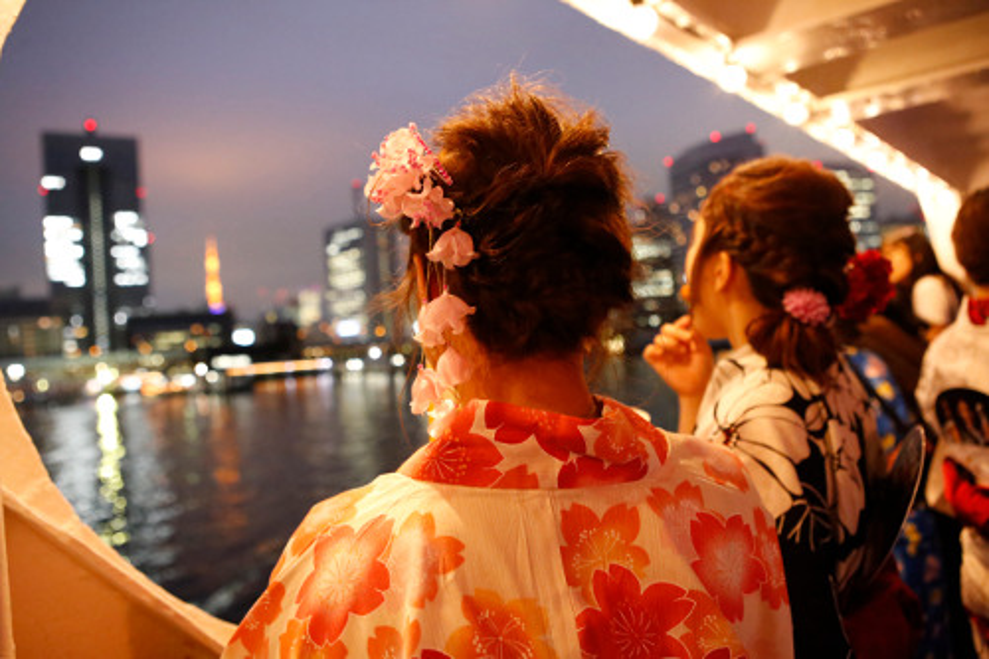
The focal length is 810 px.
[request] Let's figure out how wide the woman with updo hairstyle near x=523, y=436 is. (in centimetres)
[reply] 41.5
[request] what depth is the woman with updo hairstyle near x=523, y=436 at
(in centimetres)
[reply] 59.3
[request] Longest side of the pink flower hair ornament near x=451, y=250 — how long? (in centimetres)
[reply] 22.1
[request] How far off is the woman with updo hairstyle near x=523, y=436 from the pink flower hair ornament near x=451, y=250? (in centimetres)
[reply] 14.6
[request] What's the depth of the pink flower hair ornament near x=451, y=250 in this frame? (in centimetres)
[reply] 59.7
